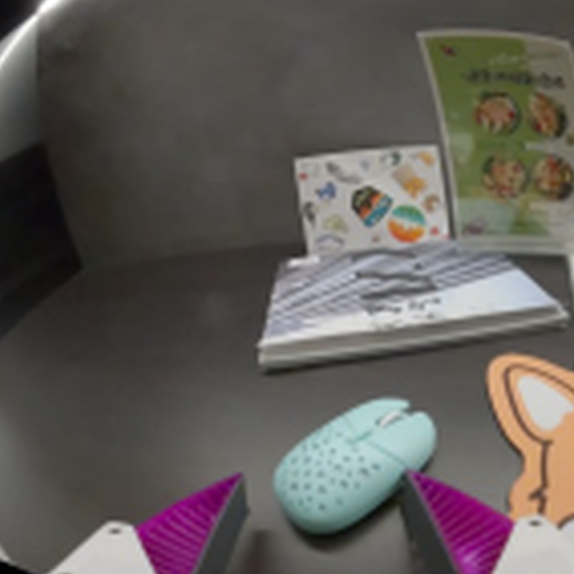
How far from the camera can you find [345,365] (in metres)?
0.293

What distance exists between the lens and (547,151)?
32.9 centimetres

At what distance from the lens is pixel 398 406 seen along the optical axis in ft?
0.639

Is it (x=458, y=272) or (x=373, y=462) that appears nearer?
(x=373, y=462)

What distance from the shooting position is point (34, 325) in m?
0.620

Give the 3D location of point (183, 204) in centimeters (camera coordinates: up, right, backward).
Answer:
(16.6, -20.1, -65.9)

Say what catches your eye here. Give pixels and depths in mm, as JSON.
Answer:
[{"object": "grey table", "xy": [107, 337], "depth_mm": 455}, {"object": "pale mint-green mouse", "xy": [345, 462], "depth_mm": 158}]

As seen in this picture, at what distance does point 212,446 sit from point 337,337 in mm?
140

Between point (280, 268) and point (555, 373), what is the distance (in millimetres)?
360

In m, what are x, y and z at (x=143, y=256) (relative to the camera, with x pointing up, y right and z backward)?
(0.078, -0.327, -0.763)

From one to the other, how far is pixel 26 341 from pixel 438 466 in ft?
2.338

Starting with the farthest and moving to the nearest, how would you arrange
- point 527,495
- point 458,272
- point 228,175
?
point 228,175, point 458,272, point 527,495

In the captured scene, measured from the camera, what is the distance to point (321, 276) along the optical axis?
437 mm

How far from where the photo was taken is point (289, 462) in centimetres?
17.1

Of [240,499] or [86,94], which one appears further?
[86,94]

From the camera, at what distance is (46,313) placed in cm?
65.9

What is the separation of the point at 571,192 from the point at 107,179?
86.0 centimetres

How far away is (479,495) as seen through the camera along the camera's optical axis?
0.507 feet
